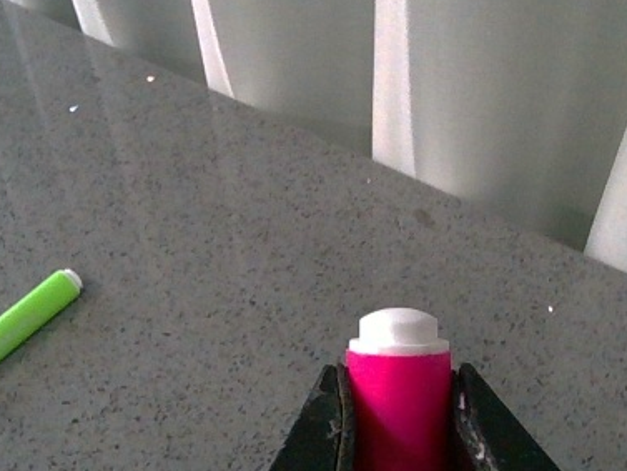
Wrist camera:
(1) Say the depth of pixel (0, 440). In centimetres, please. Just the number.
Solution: 27.7
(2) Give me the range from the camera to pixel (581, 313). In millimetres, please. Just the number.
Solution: 305
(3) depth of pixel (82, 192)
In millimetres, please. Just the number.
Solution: 400
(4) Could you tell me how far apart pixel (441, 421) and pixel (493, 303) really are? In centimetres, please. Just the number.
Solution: 23.9
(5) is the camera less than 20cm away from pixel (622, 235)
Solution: no
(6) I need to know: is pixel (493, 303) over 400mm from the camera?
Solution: no
